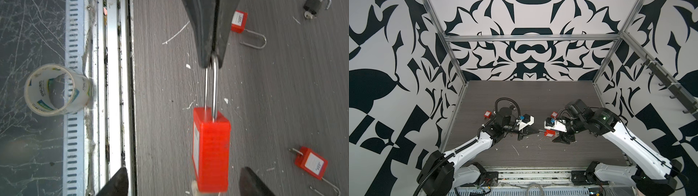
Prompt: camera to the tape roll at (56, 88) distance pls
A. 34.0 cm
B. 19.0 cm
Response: A.

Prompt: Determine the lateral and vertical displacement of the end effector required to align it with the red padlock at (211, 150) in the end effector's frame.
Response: Right: 1.8 cm and up: 0.1 cm

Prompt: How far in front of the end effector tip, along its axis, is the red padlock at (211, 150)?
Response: 1.5 cm

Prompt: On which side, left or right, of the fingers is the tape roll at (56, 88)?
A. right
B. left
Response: B.

